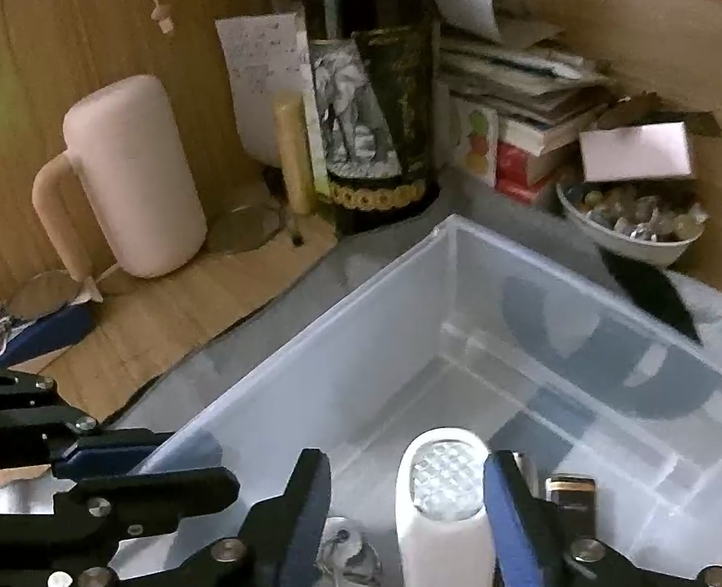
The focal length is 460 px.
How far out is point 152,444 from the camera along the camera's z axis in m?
0.133

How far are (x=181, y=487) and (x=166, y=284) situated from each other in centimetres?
25.0

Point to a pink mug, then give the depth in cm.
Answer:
[133, 173], 28.7 cm

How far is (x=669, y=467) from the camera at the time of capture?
0.159 meters

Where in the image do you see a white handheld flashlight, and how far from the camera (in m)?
(445, 573), 0.129 m

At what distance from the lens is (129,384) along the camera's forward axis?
269 millimetres

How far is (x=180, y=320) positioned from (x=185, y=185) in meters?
0.103

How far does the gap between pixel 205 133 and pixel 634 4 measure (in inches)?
14.15

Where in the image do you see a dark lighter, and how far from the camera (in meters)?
(572,498), 0.158 meters

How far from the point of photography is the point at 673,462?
6.22 inches

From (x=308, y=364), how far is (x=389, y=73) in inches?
6.25

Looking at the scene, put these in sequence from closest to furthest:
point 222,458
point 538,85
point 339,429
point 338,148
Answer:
point 222,458 < point 339,429 < point 538,85 < point 338,148

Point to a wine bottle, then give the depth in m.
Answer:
[371, 82], 0.228 m

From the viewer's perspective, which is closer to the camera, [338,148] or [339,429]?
[339,429]

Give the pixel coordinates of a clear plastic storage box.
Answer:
(340, 335)

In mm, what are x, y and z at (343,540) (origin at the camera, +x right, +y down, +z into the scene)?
(-9, 101, 169)

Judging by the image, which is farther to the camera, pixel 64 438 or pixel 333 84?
pixel 333 84

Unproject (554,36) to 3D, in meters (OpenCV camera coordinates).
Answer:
(0.139, -0.200, 0.287)

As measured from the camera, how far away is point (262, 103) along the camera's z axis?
0.369 meters

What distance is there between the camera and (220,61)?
351 mm

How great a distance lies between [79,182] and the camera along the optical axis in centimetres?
28.1

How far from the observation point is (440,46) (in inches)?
10.44
